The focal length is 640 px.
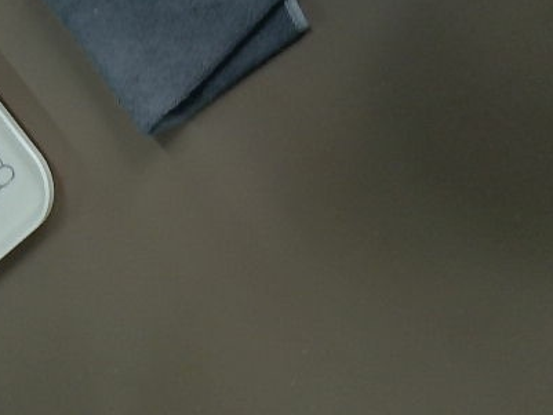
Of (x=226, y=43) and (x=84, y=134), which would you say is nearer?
(x=226, y=43)

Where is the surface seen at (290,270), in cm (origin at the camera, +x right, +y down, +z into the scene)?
(0.8, 3.6, 36.8)

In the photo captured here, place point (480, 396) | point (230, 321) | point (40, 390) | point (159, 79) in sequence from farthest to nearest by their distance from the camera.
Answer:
point (40, 390) > point (230, 321) > point (480, 396) > point (159, 79)

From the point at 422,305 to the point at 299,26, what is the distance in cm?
16.3

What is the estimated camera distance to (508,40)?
30.2 cm

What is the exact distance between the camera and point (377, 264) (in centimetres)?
35.3

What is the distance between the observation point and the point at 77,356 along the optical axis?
0.43m

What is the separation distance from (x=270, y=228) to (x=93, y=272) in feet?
0.41

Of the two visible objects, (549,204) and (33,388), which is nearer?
(549,204)

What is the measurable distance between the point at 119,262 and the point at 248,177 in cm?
10.6

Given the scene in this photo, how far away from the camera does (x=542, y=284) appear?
0.33 metres

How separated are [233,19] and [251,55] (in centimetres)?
2.1

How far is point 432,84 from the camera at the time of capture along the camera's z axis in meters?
0.32

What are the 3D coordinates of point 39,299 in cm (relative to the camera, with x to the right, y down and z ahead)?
(-15.9, 6.2, 42.5)

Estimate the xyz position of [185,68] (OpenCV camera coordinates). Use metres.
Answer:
(-0.048, -0.074, 0.335)

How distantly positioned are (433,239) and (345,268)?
2.00 inches

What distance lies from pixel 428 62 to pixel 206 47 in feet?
0.37

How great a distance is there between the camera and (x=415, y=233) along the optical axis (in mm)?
342

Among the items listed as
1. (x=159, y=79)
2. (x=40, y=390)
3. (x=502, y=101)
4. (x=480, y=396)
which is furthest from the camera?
(x=40, y=390)

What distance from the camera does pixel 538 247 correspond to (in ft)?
1.07

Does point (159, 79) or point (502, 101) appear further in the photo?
point (159, 79)

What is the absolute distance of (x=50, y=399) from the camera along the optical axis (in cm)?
44.9

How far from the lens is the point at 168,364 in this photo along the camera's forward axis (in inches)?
16.21
